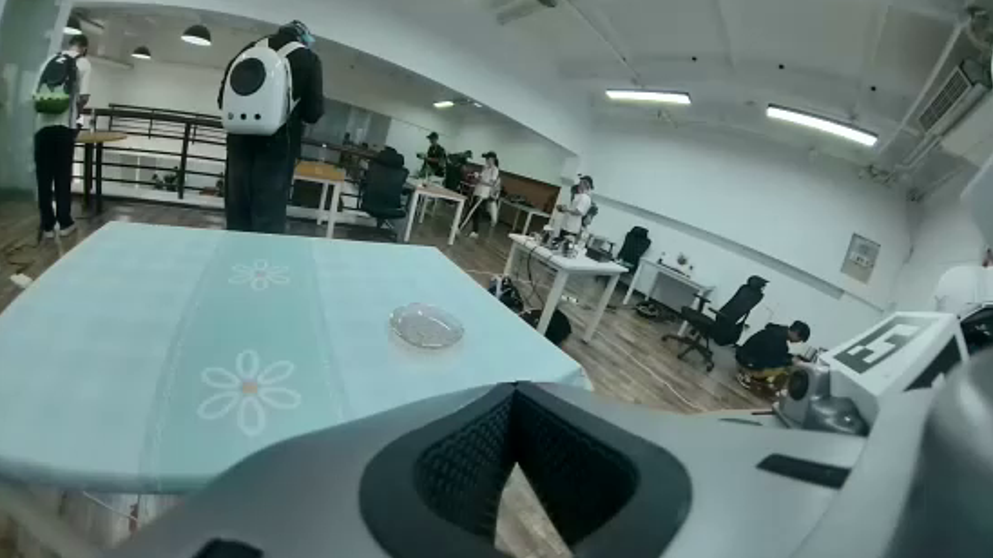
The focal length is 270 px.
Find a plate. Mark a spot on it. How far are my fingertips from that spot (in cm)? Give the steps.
Where the fingertips would meet: at (524, 382), depth: about 11.0 cm
Plate: at (426, 327), depth: about 57.3 cm
Ahead = object depth - fingertip depth = 57.3 - 11.0 = 46.3 cm
Right of the fingertips: about -18.0 cm
Down from the fingertips: about 10.0 cm
Total distance = sqrt(ahead^2 + right^2 + down^2) = sqrt(46.3^2 + (-18.0)^2 + 10.0^2) = 50.7 cm
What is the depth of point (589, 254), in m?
2.125
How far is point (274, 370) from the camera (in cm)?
32.5
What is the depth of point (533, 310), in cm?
179.6
